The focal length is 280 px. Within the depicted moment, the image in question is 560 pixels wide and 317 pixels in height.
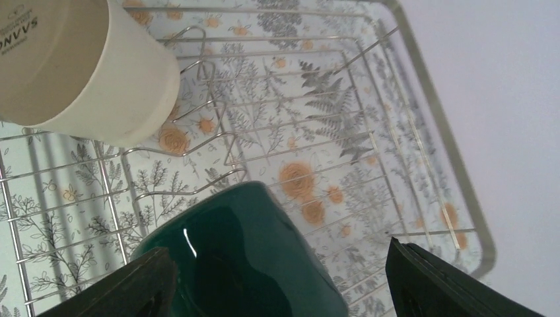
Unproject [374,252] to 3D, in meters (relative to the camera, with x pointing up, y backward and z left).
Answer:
(-0.116, -0.358, -0.119)

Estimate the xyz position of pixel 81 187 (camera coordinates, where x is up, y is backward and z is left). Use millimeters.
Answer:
(-23, -244, 173)

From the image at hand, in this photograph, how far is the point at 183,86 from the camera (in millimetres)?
304

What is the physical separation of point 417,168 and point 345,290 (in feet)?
0.710

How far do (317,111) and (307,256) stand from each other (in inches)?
10.07

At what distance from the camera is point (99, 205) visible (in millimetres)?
246

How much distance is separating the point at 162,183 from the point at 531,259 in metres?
0.479

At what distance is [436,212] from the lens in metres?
0.422

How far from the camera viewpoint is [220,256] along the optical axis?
124 millimetres

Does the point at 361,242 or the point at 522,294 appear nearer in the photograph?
the point at 361,242

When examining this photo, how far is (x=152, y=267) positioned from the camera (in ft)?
0.272

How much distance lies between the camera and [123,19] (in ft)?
0.538

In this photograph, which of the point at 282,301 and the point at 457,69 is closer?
the point at 282,301

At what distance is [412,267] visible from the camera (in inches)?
3.26

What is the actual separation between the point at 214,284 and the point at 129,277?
2.14 inches

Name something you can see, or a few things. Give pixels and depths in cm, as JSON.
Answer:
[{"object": "dark green cup", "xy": [244, 257], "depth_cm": 12.7}, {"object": "cream cup", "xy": [79, 72], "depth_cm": 14.3}]

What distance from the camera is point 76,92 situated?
0.478 feet
